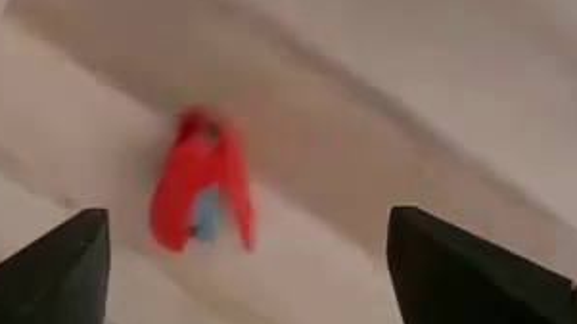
* **depth of the surface at (307, 10):** 14.9 cm
* **depth of the surface at (225, 135):** 17.1 cm
* **depth of the red stapler remover near (202, 181):** 17.4 cm
* **depth of the surface at (556, 315):** 7.3 cm
